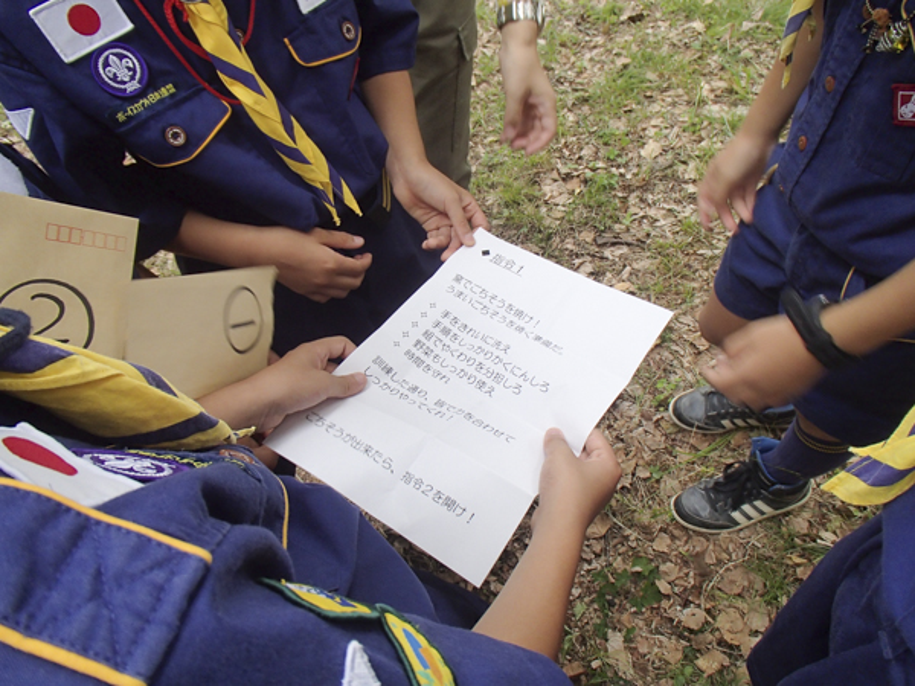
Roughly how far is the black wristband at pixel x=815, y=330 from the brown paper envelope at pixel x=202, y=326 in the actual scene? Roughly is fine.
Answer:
Around 499 mm
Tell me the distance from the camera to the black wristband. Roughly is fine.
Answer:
Around 458 mm
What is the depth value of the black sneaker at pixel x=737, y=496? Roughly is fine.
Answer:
Around 856 mm
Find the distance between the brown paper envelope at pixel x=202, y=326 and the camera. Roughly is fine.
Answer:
Around 539 mm
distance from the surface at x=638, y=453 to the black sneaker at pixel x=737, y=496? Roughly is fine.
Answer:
Around 162 mm
